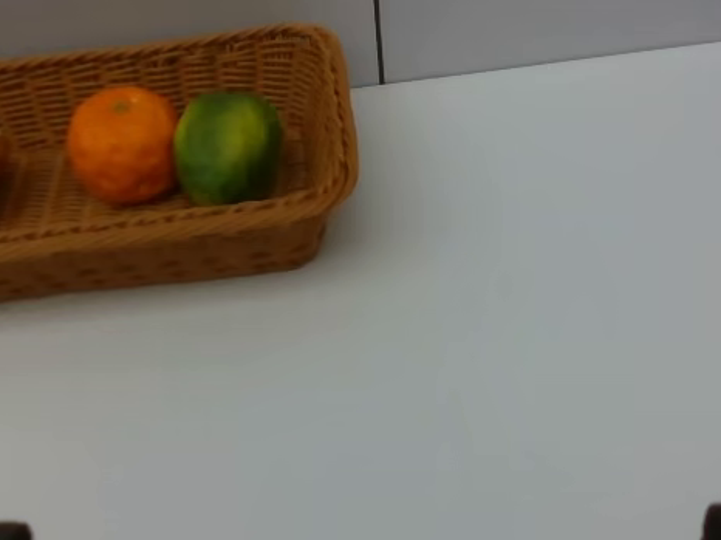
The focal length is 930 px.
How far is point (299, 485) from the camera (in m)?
0.452
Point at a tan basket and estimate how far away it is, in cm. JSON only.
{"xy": [44, 240], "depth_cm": 50.1}
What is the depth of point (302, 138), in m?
0.638
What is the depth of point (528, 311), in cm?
51.5
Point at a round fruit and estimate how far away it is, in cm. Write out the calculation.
Location: (118, 143)
Edges: (121, 87), (121, 203)
Size in the image = 203 − 87 = 116 px
Physical size ≈ 7.2 cm
Distance from the camera = focal length × physical size ÷ size in the image = 930 × 7.2 ÷ 116 = 57.7 cm
